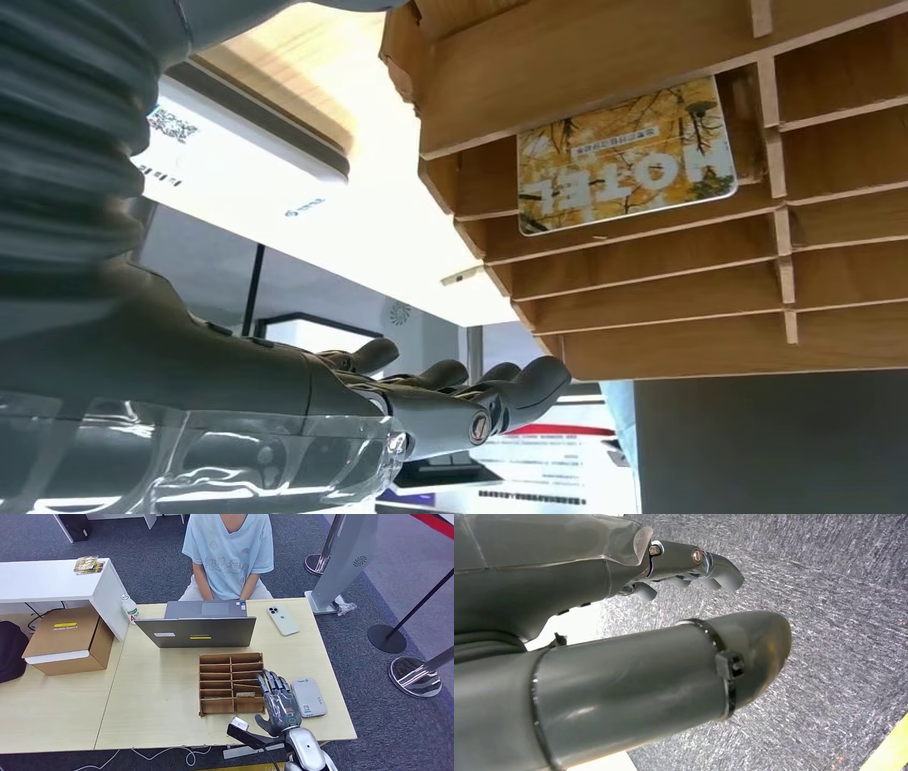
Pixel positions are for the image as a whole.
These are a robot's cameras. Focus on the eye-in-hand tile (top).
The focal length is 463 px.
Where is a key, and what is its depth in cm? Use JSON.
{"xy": [627, 155], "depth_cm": 12.2}
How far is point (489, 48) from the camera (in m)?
0.157
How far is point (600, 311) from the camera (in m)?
0.204
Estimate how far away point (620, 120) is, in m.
0.127
